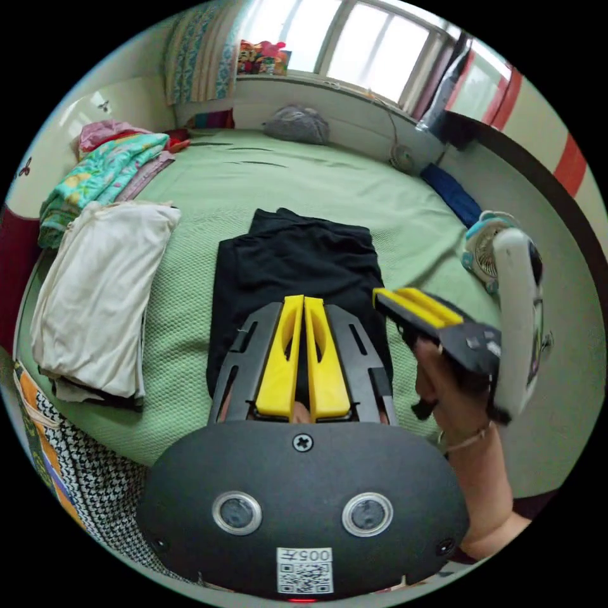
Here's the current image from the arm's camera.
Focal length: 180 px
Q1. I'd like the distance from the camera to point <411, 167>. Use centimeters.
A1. around 88.5 cm

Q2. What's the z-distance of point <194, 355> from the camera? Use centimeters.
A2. around 20.7 cm

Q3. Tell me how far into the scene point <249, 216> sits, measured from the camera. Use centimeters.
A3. around 33.2 cm

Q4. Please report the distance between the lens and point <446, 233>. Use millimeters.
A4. around 544 mm

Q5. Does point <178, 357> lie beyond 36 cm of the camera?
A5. no

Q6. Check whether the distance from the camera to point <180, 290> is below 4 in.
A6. no

